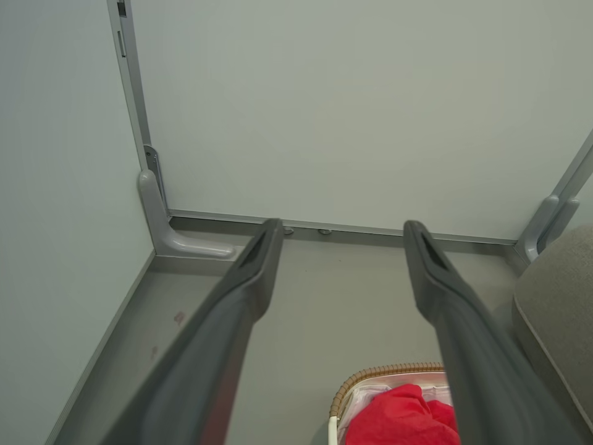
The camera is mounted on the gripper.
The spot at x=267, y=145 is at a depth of 63.6 cm.
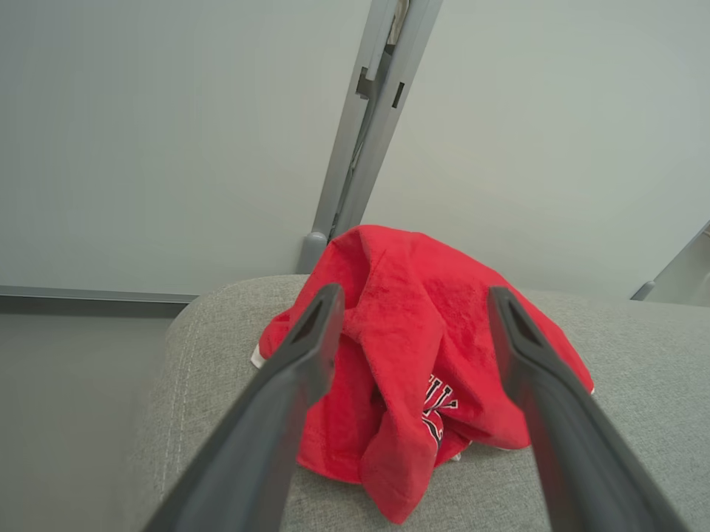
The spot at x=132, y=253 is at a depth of 58.5 cm.
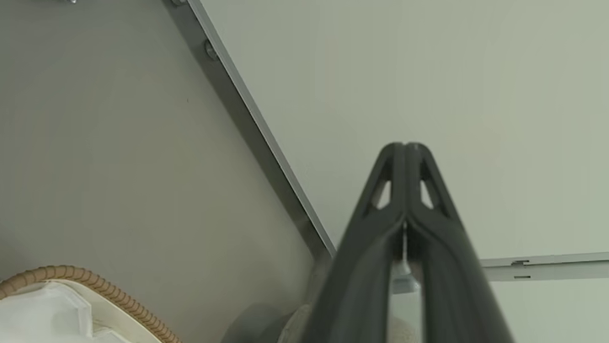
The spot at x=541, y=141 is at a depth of 61.2 cm.
